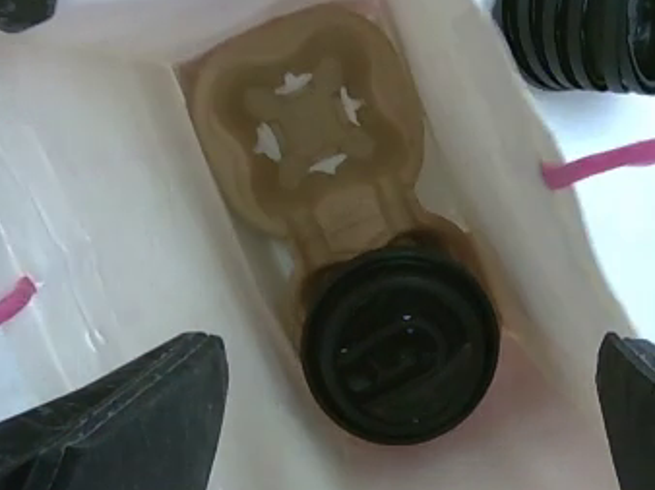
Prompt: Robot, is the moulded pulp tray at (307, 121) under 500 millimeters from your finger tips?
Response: yes

